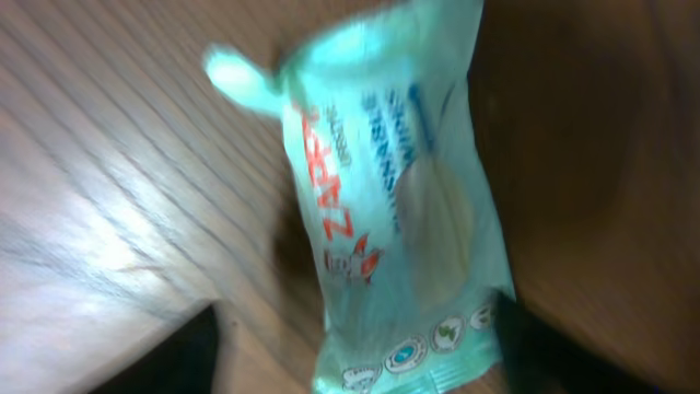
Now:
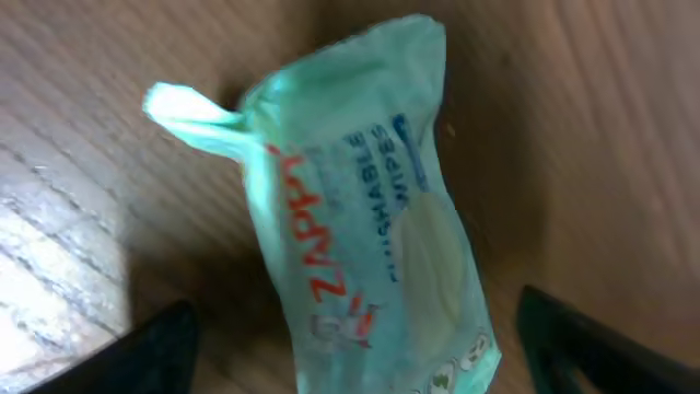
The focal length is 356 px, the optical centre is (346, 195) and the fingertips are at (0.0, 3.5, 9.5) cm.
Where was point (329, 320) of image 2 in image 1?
[338, 256]
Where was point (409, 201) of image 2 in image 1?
[416, 162]
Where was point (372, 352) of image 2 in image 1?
[375, 291]
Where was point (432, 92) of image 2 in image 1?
[459, 63]
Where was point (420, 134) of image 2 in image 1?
[443, 102]
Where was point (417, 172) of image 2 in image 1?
[426, 135]
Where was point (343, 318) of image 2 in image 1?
[349, 257]
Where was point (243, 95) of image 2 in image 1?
[283, 62]
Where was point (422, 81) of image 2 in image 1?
[449, 52]
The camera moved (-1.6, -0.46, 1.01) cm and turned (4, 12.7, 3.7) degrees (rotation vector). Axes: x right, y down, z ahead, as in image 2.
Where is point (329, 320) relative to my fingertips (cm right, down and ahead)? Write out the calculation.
In image 1: (338, 256)
Lens distortion: small
Without the rotation = (338, 256) rotated by (-4, -12.7, -3.7) degrees = (262, 287)
Shift in x = 262 - 329 = -67 px
Pixels from centre = 262 - 346 = -84 px
Depth = (focal length * move right - pixels from centre * move ahead) / shift = (356 * (-1.6) - (-84) * 1.01) / (-67) = (-569.6 - (-84.84)) / (-67) = -484.76 / (-67) = 7.2 cm
Right of the camera = (x - centre x) * depth / focal length = (329 - 346) * 7.2 / 356 = -0.3 cm
Down from the camera = (y - centre y) * depth / focal length = (320 - 195) * 7.2 / 356 = 2.5 cm
Offset = (right, down, depth) - fingertips = (-0.3, 2.5, 7.2) - (0.0, 3.5, 9.5) = (-0.3, -1.0, -2.3) cm
Is that point where the fingertips would close? maybe
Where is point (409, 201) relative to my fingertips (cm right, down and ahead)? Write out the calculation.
In image 1: (416, 162)
Lens distortion: small
Without the rotation = (416, 162) rotated by (-4, -12.7, -3.7) degrees = (335, 186)
Shift in x = 335 - 409 = -74 px
Pixels from centre = 335 - 346 = -11 px
Depth = (focal length * move right - pixels from centre * move ahead) / shift = (356 * (-1.6) - (-11) * 1.01) / (-74) = (-569.6 - (-11.11)) / (-74) = -558.49 / (-74) = 7.5 cm
Right of the camera = (x - centre x) * depth / focal length = (409 - 346) * 7.5 / 356 = 1.3 cm
Down from the camera = (y - centre y) * depth / focal length = (201 - 195) * 7.5 / 356 = 0.1 cm
Offset = (right, down, depth) - fingertips = (1.3, 0.1, 7.5) - (0.0, 3.5, 9.5) = (1.3, -3.4, -2.0) cm
Is that point where the fingertips would close? no
